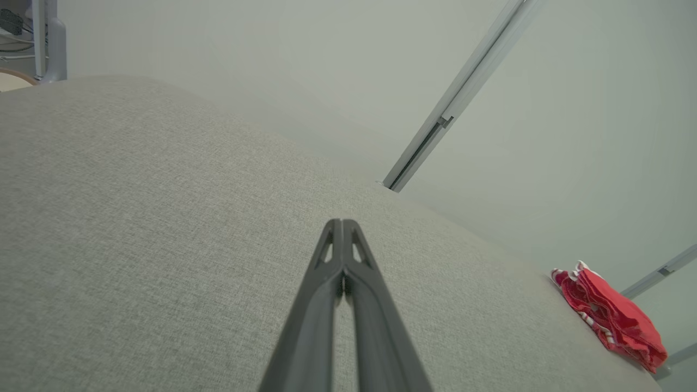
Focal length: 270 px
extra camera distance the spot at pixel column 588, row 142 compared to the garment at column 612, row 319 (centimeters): 28.5
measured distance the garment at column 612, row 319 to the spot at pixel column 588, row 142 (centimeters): 51.5
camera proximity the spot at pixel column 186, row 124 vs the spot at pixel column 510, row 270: spot at pixel column 186, row 124
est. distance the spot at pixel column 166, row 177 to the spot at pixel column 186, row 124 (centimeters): 12.0
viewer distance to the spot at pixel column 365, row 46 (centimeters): 64.2
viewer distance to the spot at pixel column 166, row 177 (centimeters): 23.8
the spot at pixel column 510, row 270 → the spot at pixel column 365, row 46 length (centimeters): 58.5
